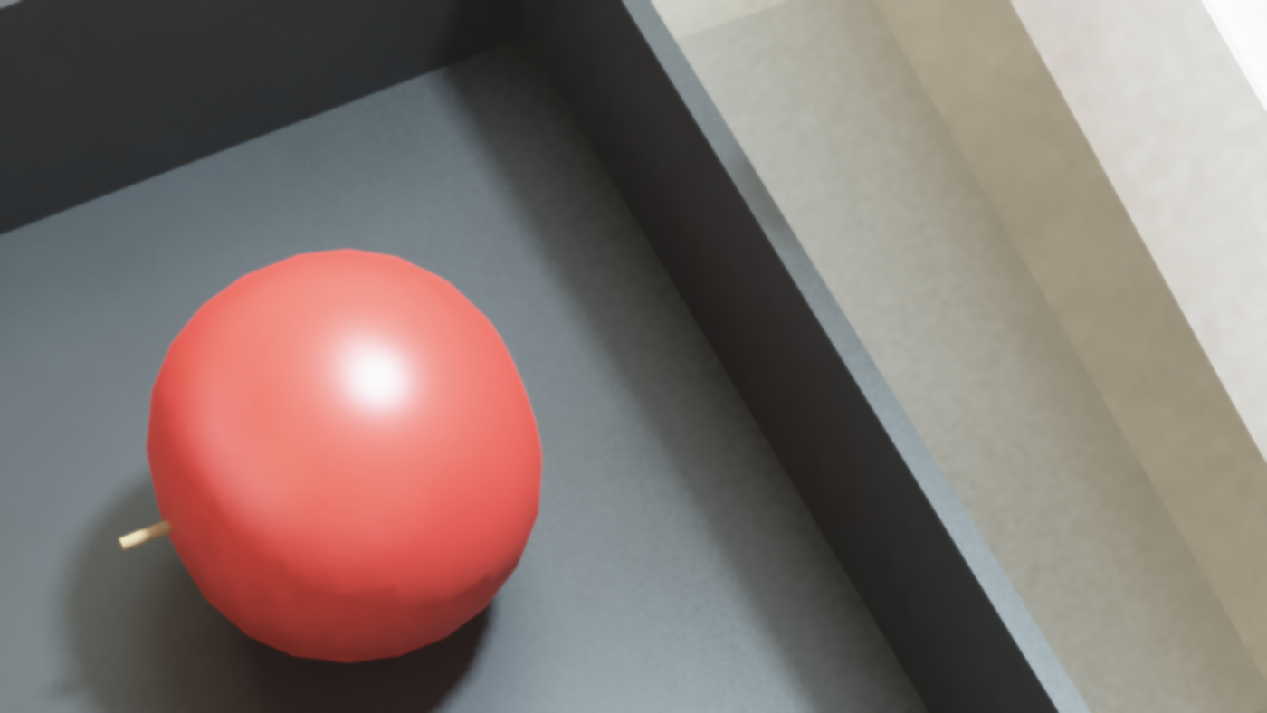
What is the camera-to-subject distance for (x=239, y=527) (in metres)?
0.99

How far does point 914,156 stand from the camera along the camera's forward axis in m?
1.12

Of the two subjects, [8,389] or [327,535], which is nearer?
[327,535]

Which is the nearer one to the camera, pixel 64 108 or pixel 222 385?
pixel 222 385

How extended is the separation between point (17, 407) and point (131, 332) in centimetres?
3.0

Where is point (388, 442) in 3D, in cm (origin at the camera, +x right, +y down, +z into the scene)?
(-4.7, 1.6, 98.7)

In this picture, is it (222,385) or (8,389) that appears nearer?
(222,385)

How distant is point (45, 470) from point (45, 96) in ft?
0.26

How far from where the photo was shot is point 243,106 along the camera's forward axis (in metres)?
1.12

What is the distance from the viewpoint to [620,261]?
110.4 centimetres

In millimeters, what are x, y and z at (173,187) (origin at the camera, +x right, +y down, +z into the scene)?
(-100, -37, 1119)

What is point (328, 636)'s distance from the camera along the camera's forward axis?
1006 mm

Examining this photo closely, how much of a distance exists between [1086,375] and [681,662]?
112 mm

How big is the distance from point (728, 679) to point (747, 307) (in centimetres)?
7.6

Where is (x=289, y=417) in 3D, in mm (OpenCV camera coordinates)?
(-66, 12, 987)

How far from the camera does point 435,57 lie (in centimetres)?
113.3

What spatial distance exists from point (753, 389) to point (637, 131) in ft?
0.20

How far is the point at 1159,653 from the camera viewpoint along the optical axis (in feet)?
3.43

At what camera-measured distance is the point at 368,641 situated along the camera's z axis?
1008mm

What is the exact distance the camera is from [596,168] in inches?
44.06

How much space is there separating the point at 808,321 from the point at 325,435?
100 mm
